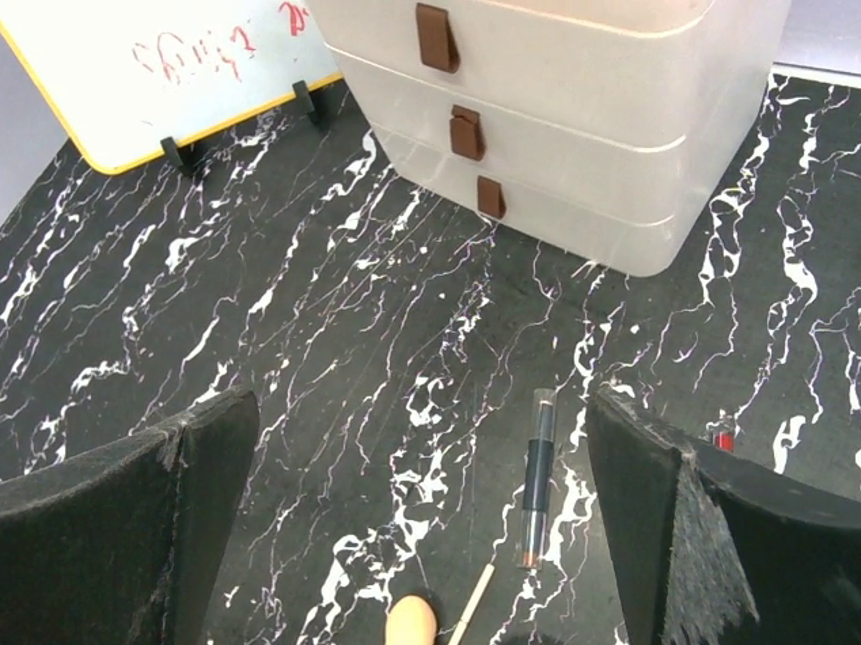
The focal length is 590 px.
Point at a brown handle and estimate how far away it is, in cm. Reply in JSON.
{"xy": [466, 131], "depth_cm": 38.9}
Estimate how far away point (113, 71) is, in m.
0.574
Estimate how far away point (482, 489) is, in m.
0.422
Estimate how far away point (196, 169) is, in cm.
62.5
